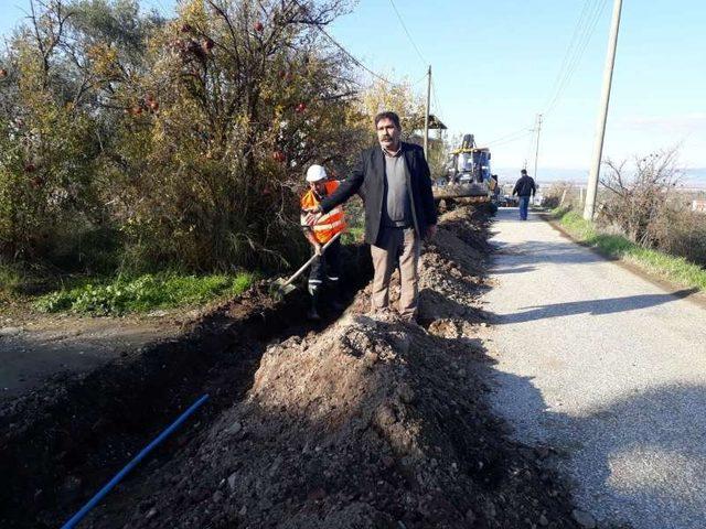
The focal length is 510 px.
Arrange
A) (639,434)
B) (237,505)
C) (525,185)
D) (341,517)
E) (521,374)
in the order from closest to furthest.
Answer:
(341,517) → (237,505) → (639,434) → (521,374) → (525,185)

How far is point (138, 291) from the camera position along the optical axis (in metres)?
6.12

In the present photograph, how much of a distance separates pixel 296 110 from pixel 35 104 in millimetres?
3377

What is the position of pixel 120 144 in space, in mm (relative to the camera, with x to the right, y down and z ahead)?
(-3173, -1635, 6906)

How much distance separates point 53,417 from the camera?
143 inches

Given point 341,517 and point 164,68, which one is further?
point 164,68

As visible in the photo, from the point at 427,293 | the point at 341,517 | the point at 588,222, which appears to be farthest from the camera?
the point at 588,222

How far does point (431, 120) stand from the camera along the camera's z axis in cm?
2673

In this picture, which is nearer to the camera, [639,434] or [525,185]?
[639,434]

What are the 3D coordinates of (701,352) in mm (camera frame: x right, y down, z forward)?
(3128, 788, 4543)

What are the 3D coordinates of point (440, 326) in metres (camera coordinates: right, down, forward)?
(0.84, 0.60, 4.86)

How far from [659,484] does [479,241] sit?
8451 mm

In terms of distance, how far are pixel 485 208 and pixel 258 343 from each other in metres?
15.2

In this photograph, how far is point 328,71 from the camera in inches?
299

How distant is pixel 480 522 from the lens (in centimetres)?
219

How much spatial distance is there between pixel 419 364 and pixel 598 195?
15.2 metres

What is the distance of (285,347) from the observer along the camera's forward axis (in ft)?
12.5

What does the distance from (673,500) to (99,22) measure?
2139 centimetres

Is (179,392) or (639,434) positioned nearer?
(639,434)

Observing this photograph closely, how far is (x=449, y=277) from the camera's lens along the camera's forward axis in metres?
6.71

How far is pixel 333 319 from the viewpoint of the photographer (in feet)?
22.1

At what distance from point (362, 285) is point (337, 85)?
3.15 metres

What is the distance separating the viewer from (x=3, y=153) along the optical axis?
6195 mm
